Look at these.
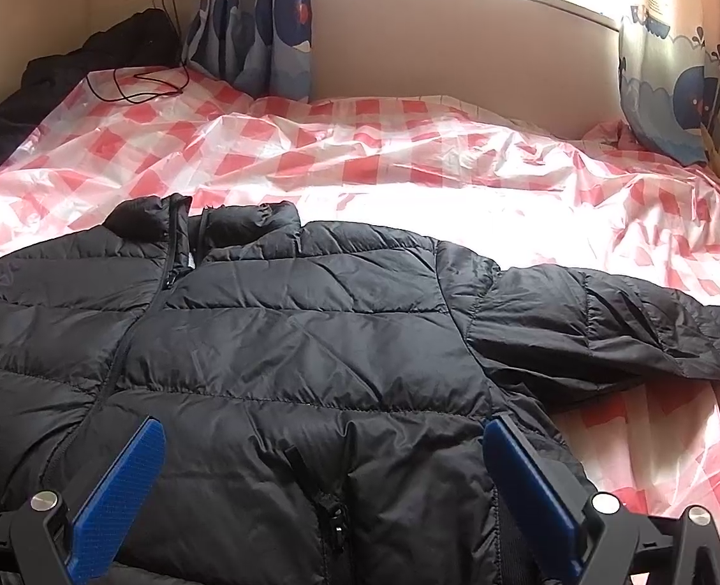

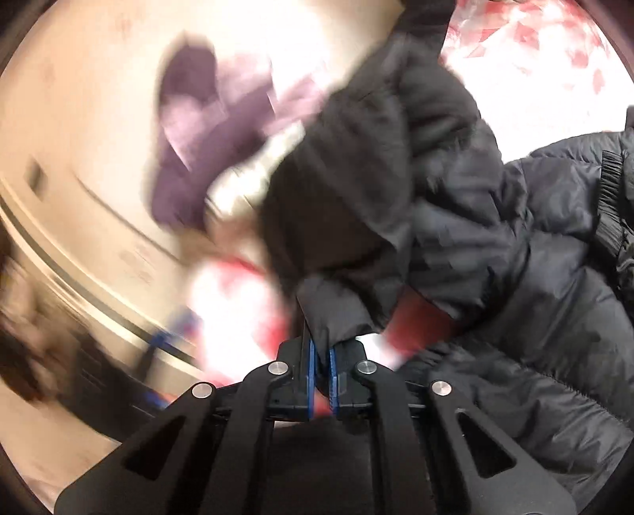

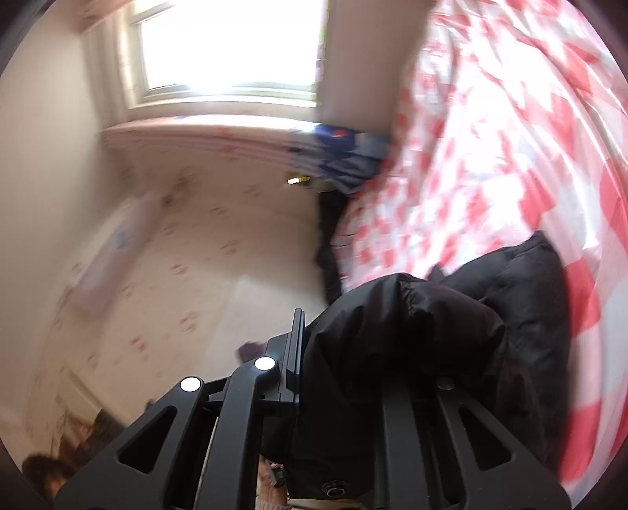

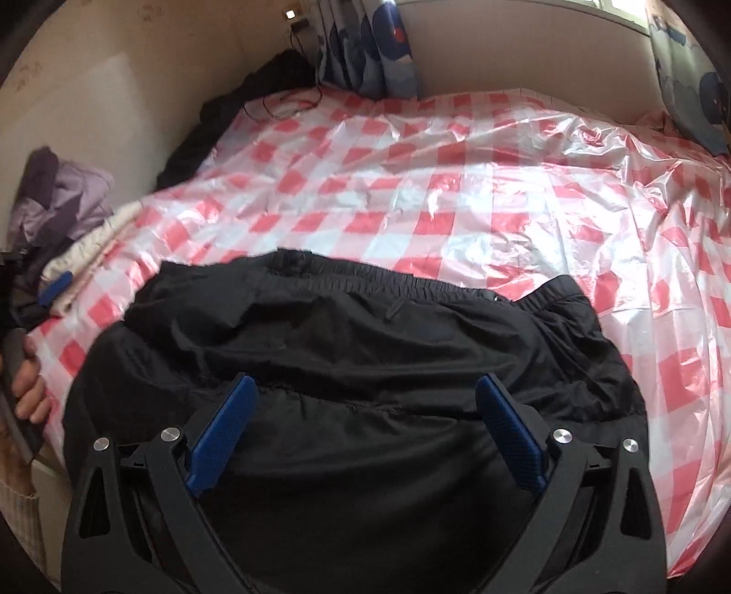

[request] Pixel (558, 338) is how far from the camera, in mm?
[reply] 192 millimeters
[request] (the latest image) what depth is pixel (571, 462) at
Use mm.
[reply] 51 millimeters
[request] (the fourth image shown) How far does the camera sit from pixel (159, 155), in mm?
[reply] 665 millimeters
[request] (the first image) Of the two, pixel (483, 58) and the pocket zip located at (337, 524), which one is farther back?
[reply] pixel (483, 58)
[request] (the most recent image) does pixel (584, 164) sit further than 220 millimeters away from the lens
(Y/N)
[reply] Y
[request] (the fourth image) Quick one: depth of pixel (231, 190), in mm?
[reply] 591 millimeters
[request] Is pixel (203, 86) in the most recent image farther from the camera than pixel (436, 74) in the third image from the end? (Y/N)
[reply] Y
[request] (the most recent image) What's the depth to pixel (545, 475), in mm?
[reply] 55 millimeters
